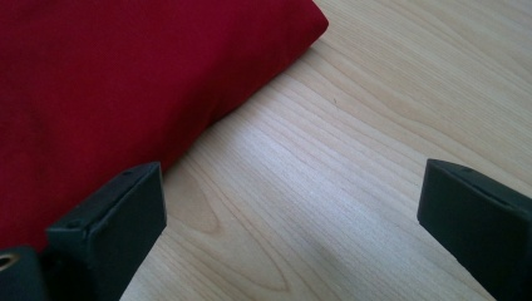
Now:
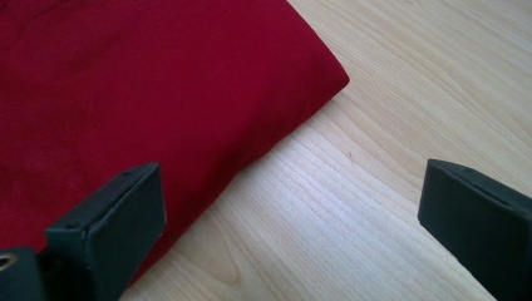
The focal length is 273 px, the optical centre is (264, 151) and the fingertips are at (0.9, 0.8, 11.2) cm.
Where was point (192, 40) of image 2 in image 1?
out of view
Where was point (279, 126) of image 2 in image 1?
[252, 76]
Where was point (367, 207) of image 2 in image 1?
[355, 151]
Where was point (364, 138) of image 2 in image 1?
[349, 85]
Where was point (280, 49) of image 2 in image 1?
out of view
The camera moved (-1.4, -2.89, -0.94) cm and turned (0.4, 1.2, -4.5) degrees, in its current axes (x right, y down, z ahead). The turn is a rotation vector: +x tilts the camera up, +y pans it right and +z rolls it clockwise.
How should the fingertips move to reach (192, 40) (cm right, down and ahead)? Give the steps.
Match in image 1: out of view, so can't triangulate
Depth: about 15.0 cm
Right of the camera = (x - centre x) * depth / focal length = (192 - 264) * 15.0 / 273 = -4.0 cm
Down from the camera = (y - centre y) * depth / focal length = (40 - 151) * 15.0 / 273 = -6.1 cm
Offset = (right, down, depth) - fingertips = (-4.0, -6.1, 15.0) - (0.9, 0.8, 11.2) = (-4.9, -6.9, 3.8) cm
Would the fingertips close on that exact spot? no
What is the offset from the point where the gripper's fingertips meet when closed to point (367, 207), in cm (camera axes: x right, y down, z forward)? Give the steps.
Match in image 1: (355, 151)
Lens distortion: small
Corrected for the turn = (355, 151) rotated by (-0.4, -1.2, 4.5) degrees = (348, 160)
Disparity in y = 160 - 207 = -47 px
Pixels from centre = 160 - 151 = 9 px
Depth = (focal length * move down - pixels from centre * move ahead) / disparity = (273 * (-2.89) - 9 * (-0.94)) / (-47) = (-788.97 - (-8.46)) / (-47) = -780.51 / (-47) = 16.6 cm
Right of the camera = (x - centre x) * depth / focal length = (367 - 264) * 16.6 / 273 = 6.3 cm
Down from the camera = (y - centre y) * depth / focal length = (207 - 151) * 16.6 / 273 = 3.4 cm
Offset = (right, down, depth) - fingertips = (6.3, 3.4, 16.6) - (0.9, 0.8, 11.2) = (5.4, 2.6, 5.4) cm
Would the fingertips close on that exact spot? no
